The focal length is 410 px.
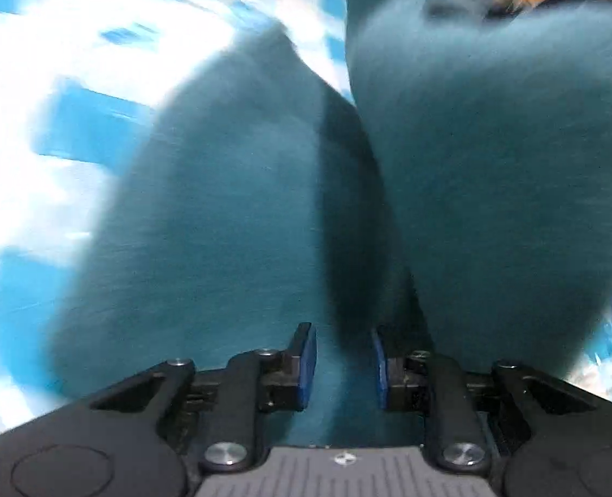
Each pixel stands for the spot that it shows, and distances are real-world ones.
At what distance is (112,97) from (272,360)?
0.600 ft

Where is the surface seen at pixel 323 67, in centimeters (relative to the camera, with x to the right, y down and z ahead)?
(1.5, -17.6, 36.9)

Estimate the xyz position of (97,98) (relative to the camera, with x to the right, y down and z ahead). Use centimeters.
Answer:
(-11.9, -8.2, 19.6)

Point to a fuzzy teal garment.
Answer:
(504, 145)

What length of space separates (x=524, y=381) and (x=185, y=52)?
0.290m

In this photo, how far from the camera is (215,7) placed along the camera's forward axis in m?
0.331

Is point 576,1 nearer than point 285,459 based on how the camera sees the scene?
No

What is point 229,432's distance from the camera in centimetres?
6.8

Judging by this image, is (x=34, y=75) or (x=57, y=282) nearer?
(x=57, y=282)

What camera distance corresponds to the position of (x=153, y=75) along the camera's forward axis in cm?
23.2

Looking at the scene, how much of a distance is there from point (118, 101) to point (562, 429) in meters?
0.241

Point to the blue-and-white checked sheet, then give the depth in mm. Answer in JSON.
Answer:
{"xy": [16, 134], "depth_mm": 158}

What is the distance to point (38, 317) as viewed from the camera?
0.409 feet

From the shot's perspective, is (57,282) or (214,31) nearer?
(57,282)

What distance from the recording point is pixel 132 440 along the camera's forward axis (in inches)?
2.43

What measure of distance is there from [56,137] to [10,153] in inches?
1.03

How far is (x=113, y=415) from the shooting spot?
0.068 meters

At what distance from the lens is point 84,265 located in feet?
0.479

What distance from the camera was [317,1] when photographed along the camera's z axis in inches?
17.40
